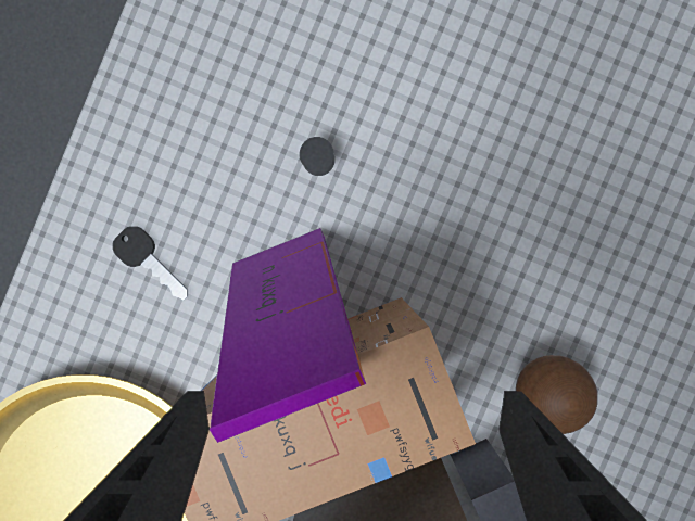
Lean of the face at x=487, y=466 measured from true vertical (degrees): 0
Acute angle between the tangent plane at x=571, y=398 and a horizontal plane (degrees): 9
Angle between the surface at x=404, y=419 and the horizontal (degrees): 0
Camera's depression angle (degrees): 88
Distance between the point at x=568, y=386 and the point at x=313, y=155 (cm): 18
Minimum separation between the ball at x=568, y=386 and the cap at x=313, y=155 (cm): 16
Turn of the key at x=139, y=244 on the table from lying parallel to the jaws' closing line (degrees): 45
